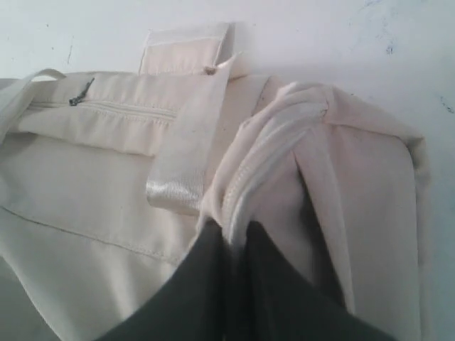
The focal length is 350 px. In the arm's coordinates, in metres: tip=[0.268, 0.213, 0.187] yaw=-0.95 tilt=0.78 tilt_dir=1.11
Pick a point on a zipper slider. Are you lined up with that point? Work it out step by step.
Zipper slider: at (75, 101)
Spot straight below the gripper: (319, 264)
Gap right in the image ≈ -0.190 m
Gap up in the image ≈ 0.136 m
Image right, in the arm's axes = (cos(yaw), sin(yaw)) = (cos(-0.95), sin(-0.95)) = (0.582, -0.813)
Image up, in the arm's axes = (-sin(yaw), cos(yaw)) = (0.813, 0.582)
Move = gap right × image right + gap up × image up = -0.190 × (0.582, -0.813) + 0.136 × (0.813, 0.582) = (0.000, 0.234) m
New position = tip + move = (0.268, 0.213) + (0.000, 0.234) = (0.268, 0.447) m
Length of the move = √(0.000² + 0.234²) = 0.234 m
Lined up (within 0.02 m)? 0.234 ≥ 0.02, so no
